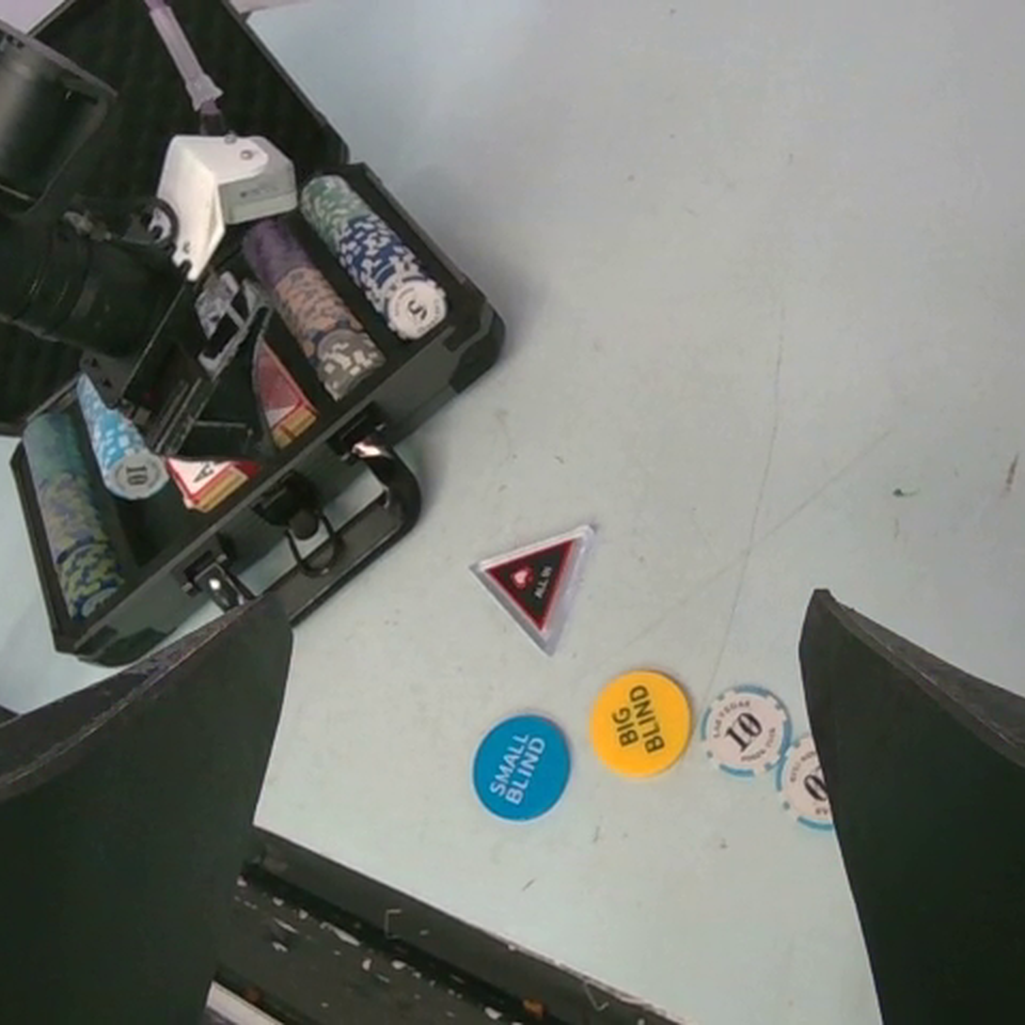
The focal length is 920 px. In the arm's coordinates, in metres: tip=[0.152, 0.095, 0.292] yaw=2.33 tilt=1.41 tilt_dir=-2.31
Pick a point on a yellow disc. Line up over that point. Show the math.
Yellow disc: pixel (639, 724)
Going straight down, the gripper lands at: (825, 861)
Offset right in the picture ≈ -0.076 m
Offset up in the picture ≈ 0.065 m
Picture right, in the arm's axes = (cos(yaw), sin(yaw)) = (cos(2.33), sin(2.33)) = (-0.688, 0.725)
Picture up, in the arm's axes = (-sin(yaw), cos(yaw)) = (-0.725, -0.688)
Move = offset right × picture right + offset up × picture up = -0.076 × (-0.688, 0.725) + 0.065 × (-0.725, -0.688) = (0.005, -0.100) m
Target = tip + move = (0.152, 0.095) + (0.005, -0.100) = (0.157, -0.005) m
Distance to move = √(0.005² + (-0.100)²) = 0.100 m
Lined up before moving (within 0.02 m)? 0.100 ≥ 0.02, so no
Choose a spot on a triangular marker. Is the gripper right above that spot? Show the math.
Triangular marker: pixel (532, 575)
Going straight down, the gripper lands at: (825, 861)
Offset right in the picture ≈ -0.133 m
Offset up in the picture ≈ 0.154 m
Picture right, in the arm's axes = (cos(yaw), sin(yaw)) = (cos(2.33), sin(2.33)) = (-0.688, 0.725)
Picture up, in the arm's axes = (-sin(yaw), cos(yaw)) = (-0.725, -0.688)
Move = offset right × picture right + offset up × picture up = -0.133 × (-0.688, 0.725) + 0.154 × (-0.725, -0.688) = (-0.020, -0.202) m
Target = tip + move = (0.152, 0.095) + (-0.020, -0.202) = (0.132, -0.107) m
Distance to move = √((-0.020)² + (-0.202)²) = 0.203 m
Lined up (within 0.02 m)? 0.203 ≥ 0.02, so no
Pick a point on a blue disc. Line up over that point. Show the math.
Blue disc: pixel (519, 763)
Going straight down, the gripper lands at: (825, 861)
Offset right in the picture ≈ -0.139 m
Offset up in the picture ≈ 0.053 m
Picture right, in the arm's axes = (cos(yaw), sin(yaw)) = (cos(2.33), sin(2.33)) = (-0.688, 0.725)
Picture up, in the arm's axes = (-sin(yaw), cos(yaw)) = (-0.725, -0.688)
Move = offset right × picture right + offset up × picture up = -0.139 × (-0.688, 0.725) + 0.053 × (-0.725, -0.688) = (0.057, -0.137) m
Target = tip + move = (0.152, 0.095) + (0.057, -0.137) = (0.209, -0.042) m
Distance to move = √(0.057² + (-0.137)²) = 0.148 m
Lined up before moving (within 0.02 m)? 0.148 ≥ 0.02, so no
